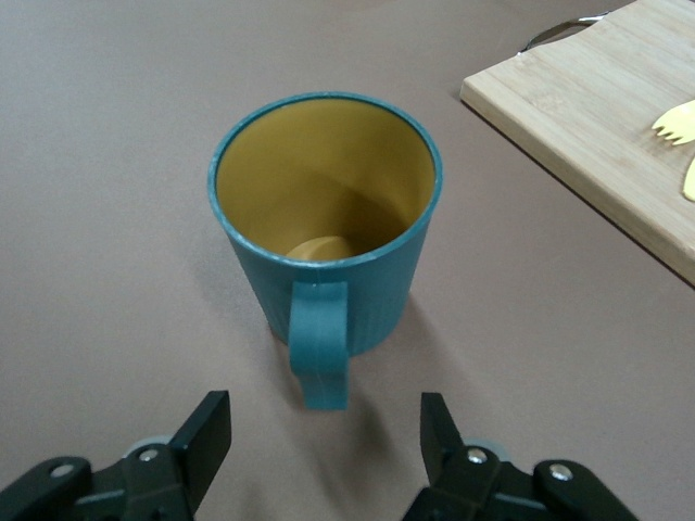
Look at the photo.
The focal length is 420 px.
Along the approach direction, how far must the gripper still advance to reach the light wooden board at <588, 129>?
5.0 in.

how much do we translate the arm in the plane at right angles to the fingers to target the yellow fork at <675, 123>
8.8 in right / 5.7 in up.

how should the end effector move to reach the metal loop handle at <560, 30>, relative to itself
7.7 in right / 9.8 in up / 8.9 in forward.

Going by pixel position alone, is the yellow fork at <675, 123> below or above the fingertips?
Above.

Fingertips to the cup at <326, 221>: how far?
4.4 in.

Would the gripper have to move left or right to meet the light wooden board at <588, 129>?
Right.

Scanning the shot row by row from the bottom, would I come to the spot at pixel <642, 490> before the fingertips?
Yes.

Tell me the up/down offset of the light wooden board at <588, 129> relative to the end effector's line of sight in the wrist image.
5.6 in up.

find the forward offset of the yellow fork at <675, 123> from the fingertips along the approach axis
4.8 in.

